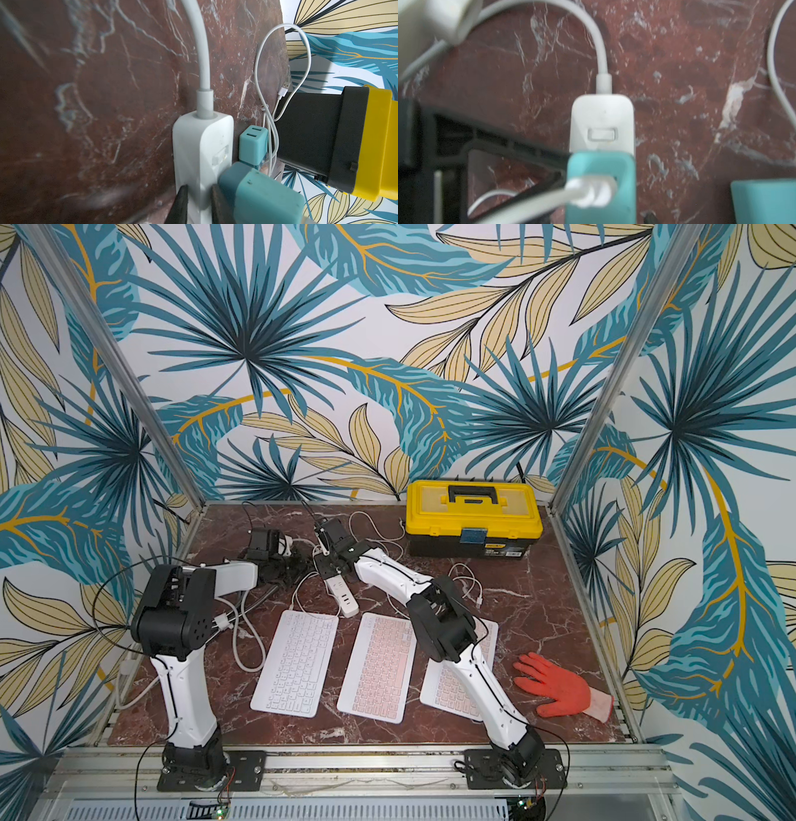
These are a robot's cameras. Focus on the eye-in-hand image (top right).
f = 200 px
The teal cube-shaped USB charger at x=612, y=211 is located 18 millimeters from the end effector's fingertips.
